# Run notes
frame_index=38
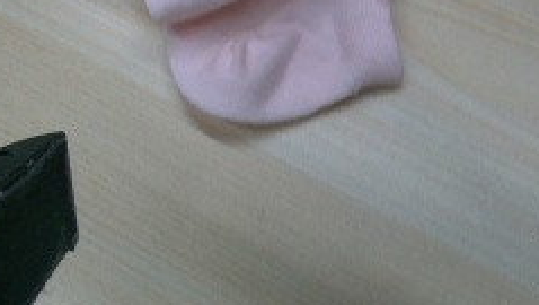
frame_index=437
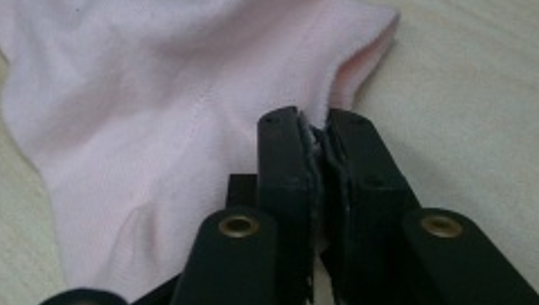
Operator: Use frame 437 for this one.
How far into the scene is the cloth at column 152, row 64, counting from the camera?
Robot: 0.096 m
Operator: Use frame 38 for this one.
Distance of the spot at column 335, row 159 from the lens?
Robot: 0.151 m
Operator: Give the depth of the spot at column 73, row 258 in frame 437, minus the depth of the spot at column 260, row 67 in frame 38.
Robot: -0.051 m
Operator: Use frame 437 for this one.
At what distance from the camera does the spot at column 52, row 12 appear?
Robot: 0.112 m
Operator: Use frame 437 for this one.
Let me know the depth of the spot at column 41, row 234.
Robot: 0.120 m
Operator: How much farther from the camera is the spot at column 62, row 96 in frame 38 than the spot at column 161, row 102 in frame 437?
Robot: 0.063 m
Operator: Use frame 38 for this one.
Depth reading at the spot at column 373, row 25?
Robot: 0.156 m
